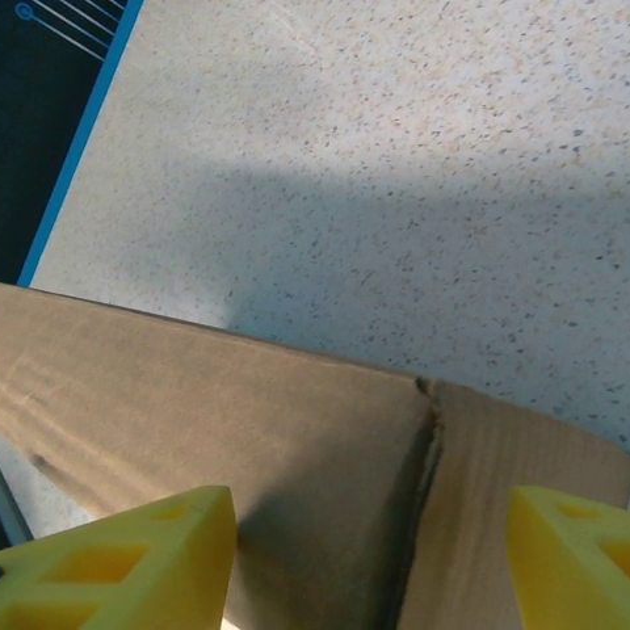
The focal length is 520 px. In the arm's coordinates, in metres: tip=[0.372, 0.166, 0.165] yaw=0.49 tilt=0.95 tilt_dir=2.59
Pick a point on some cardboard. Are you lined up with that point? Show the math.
Cardboard: at (133, 407)
Spot straight below the gripper: (369, 511)
Offset right in the picture ≈ -0.077 m
Offset up in the picture ≈ 0.025 m
Picture right, in the arm's axes = (cos(yaw), sin(yaw)) = (cos(0.49), sin(0.49)) = (0.882, 0.471)
Picture up, in the arm's axes = (-sin(yaw), cos(yaw)) = (-0.471, 0.882)
Move = offset right * picture right + offset up * picture up = -0.077 * (0.882, 0.471) + 0.025 * (-0.471, 0.882) = (-0.080, -0.014) m
New position = tip + move = (0.372, 0.166) + (-0.080, -0.014) = (0.292, 0.152) m
Length of the move = sqrt((-0.080)^2 + (-0.014)^2) = 0.081 m
Lined up (within 0.02 m)? 0.081 >= 0.02, so no
